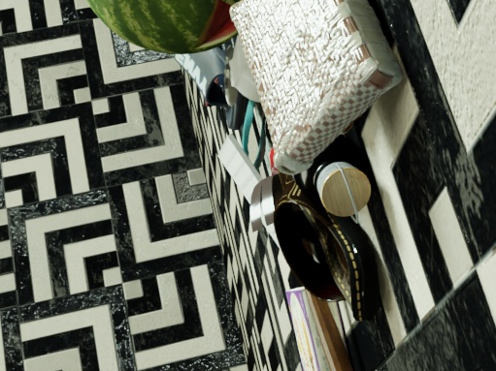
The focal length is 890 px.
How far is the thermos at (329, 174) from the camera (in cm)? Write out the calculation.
Edges: (308, 200), (364, 150)
Real size across the view ≈ 6.9 cm
Size in pixels = sqrt((364 - 308)^2 + (200 - 150)^2) = 75 px
Depth = focal length * real size / size in pixels = 890 * 6.9 / 75 = 81.9 cm
